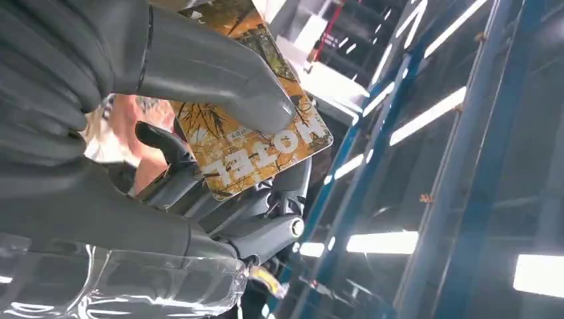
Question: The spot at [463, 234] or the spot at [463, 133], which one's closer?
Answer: That would be the spot at [463, 234].

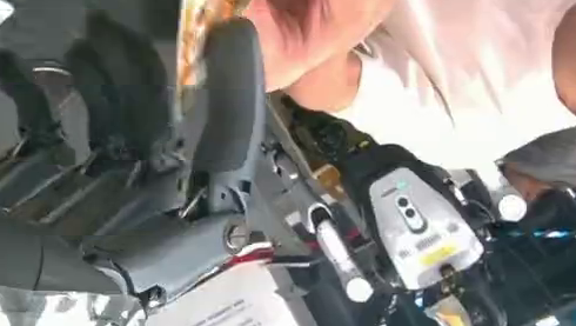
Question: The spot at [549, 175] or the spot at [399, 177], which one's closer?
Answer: That would be the spot at [399, 177].

